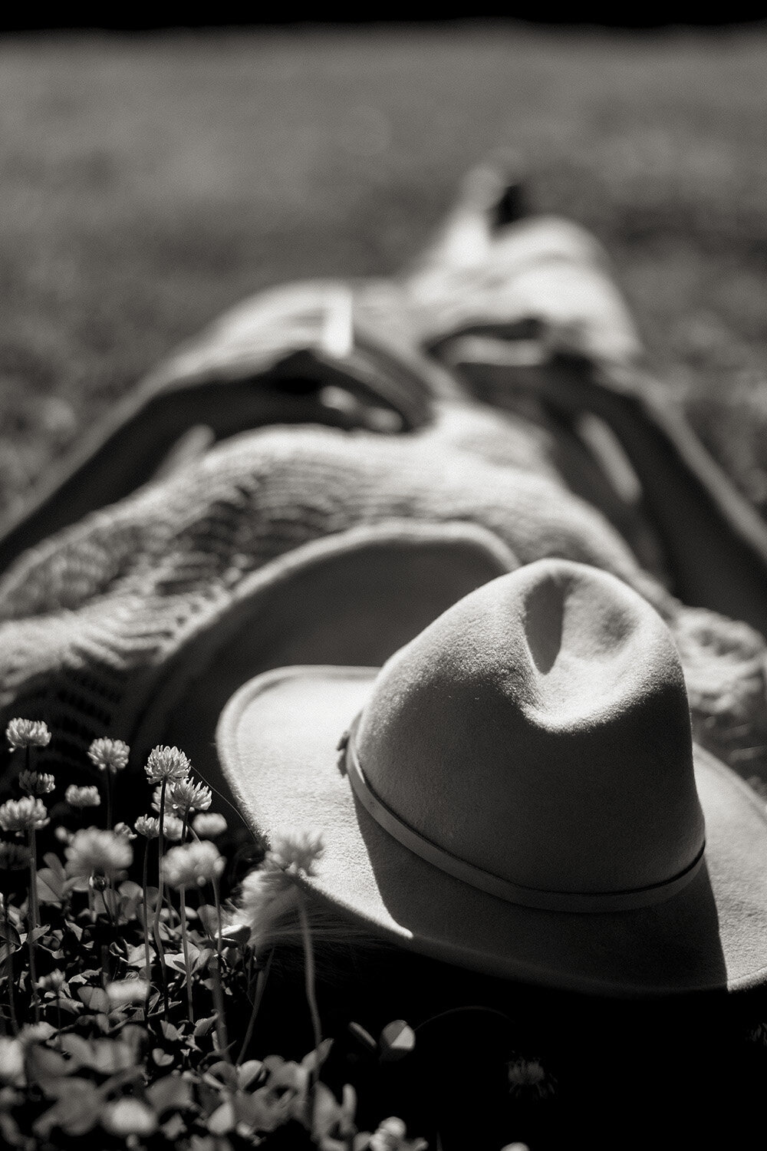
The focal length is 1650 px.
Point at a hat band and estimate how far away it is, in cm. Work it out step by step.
Position in the image: (491, 878)
Endpoints: (350, 782), (656, 902)
Size in pixels = √((656 − 350)² + (902 − 782)²) = 329 px
Real size ≈ 16.5 cm
Depth = focal length × real size / size in pixels = 1650 × 16.5 / 329 = 82.8 cm
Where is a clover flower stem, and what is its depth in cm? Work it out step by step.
Position in the image: (310, 1000)
Endpoints: (303, 892), (312, 1129)
Size in pixels = √((312 − 303)² + (1129 − 892)²) = 237 px
Real size ≈ 10.1 cm
Depth = focal length × real size / size in pixels = 1650 × 10.1 / 237 = 70.3 cm
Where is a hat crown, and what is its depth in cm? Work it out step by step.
Position in the image: (541, 733)
Endpoints: (409, 644), (699, 847)
Size in pixels = √((699 − 409)² + (847 − 644)²) = 354 px
Real size ≈ 17.6 cm
Depth = focal length × real size / size in pixels = 1650 × 17.6 / 354 = 82.0 cm
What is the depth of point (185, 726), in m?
1.000
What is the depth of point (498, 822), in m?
0.809
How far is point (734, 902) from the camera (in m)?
0.874
